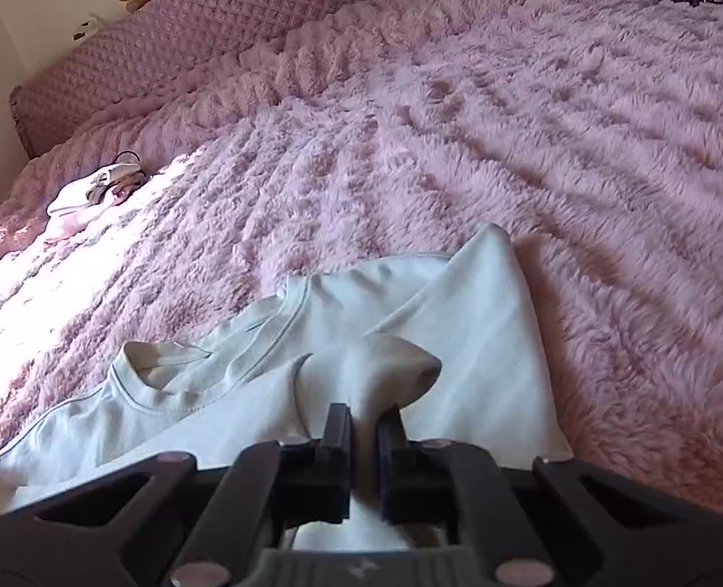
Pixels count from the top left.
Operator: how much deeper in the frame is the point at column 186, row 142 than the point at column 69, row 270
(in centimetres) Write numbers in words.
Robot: fifty-seven centimetres
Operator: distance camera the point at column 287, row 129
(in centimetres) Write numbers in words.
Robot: one hundred eight centimetres
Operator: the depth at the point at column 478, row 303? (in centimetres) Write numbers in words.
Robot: thirty-one centimetres
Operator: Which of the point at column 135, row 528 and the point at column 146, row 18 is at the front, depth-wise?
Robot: the point at column 135, row 528
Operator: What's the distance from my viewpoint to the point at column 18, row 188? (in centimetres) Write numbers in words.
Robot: one hundred fifty-two centimetres
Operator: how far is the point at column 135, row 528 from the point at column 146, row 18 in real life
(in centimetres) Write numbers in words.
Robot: two hundred fourteen centimetres
